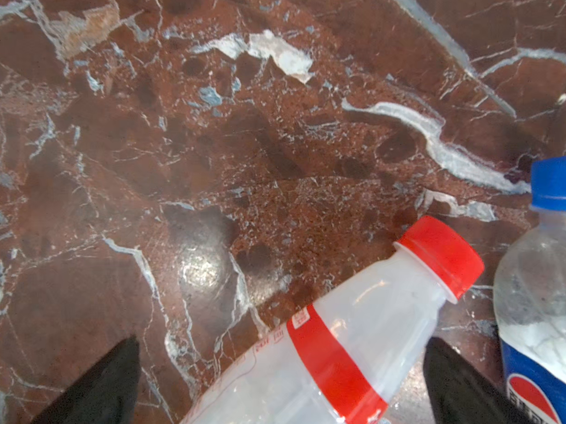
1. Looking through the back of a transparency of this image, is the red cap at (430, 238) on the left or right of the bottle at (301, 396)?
Left.
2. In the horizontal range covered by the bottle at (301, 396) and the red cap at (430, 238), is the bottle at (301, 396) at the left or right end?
Left.
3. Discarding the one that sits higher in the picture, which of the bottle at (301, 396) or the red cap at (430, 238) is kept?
The bottle.
